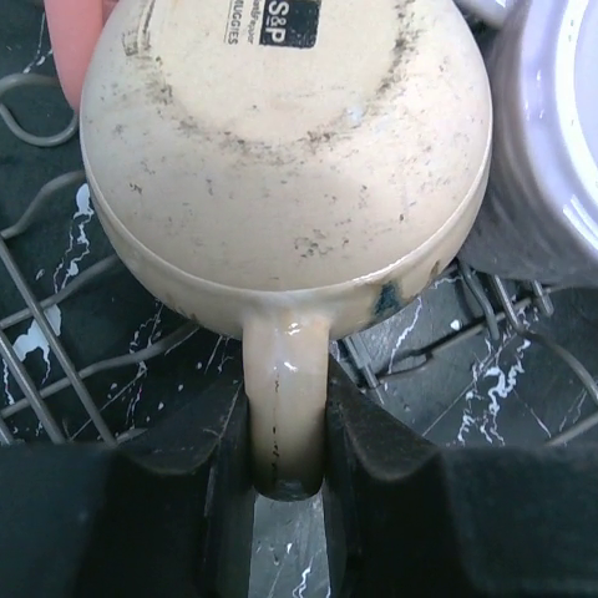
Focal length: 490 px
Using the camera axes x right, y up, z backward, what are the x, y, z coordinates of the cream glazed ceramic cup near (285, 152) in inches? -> (-0.1, 1.1, -3.7)
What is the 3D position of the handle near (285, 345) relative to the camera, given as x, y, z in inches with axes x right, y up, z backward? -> (-0.1, -0.4, -4.1)
